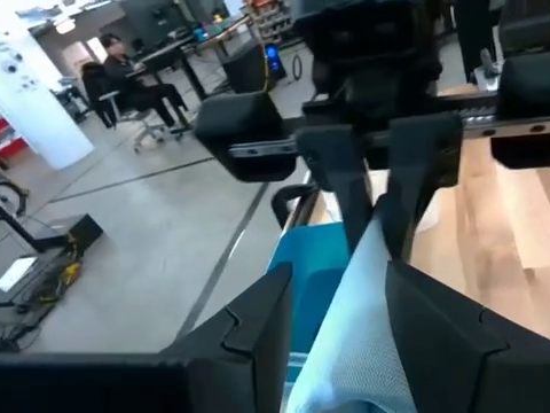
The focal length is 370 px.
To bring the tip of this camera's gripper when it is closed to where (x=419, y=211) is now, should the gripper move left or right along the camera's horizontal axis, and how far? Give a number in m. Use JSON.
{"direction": "right", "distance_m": 0.050}

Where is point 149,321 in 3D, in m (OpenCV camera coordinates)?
(-0.685, 0.634, 2.097)

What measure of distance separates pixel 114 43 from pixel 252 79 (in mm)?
1510

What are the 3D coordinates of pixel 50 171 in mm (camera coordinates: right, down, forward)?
(-3120, -489, 5462)

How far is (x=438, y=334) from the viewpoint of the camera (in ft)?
0.231

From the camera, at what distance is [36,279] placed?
116.37 inches

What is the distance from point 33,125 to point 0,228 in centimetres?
139.7

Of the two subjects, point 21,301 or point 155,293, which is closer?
point 155,293

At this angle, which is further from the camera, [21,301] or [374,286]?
[21,301]

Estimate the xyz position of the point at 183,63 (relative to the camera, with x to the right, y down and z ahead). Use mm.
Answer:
(-1019, -1612, 4304)

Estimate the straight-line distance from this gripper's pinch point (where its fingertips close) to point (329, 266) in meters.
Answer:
0.362

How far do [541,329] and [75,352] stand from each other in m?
2.437

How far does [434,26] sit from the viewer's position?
150 mm

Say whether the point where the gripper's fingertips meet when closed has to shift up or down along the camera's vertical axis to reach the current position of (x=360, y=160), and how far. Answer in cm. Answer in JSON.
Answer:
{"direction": "up", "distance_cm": 4.1}

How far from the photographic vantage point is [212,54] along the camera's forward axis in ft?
15.903

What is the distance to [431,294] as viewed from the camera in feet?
0.258

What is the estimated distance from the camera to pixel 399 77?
0.161 meters

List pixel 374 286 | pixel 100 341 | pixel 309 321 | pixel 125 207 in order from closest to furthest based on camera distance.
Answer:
pixel 374 286 → pixel 309 321 → pixel 100 341 → pixel 125 207

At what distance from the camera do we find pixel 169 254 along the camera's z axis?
260.3 cm

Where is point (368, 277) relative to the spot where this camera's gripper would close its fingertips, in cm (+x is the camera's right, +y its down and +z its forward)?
(1.6, 0.7, 3.2)

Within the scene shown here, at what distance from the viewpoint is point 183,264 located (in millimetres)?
2407

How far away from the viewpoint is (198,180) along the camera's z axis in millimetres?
3417

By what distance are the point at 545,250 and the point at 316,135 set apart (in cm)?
32.1

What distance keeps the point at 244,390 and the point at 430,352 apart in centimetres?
4.2

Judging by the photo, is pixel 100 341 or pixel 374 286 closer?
pixel 374 286

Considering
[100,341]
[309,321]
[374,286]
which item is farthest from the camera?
[100,341]

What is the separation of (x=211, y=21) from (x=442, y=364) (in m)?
5.099
